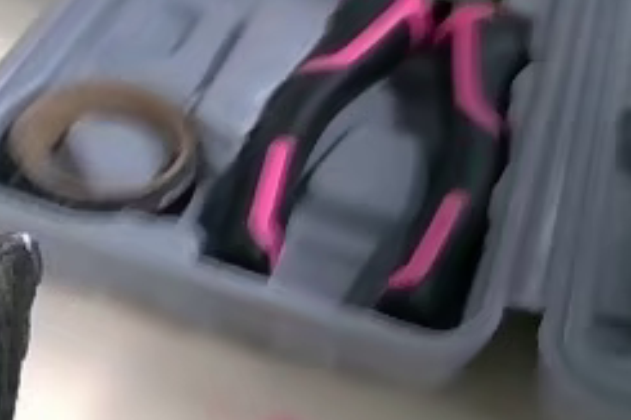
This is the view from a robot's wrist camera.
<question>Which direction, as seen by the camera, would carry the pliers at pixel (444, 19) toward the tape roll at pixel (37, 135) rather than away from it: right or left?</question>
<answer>Left</answer>
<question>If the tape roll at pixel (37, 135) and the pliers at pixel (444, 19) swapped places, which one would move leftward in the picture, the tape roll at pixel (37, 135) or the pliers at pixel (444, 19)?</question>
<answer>The pliers</answer>
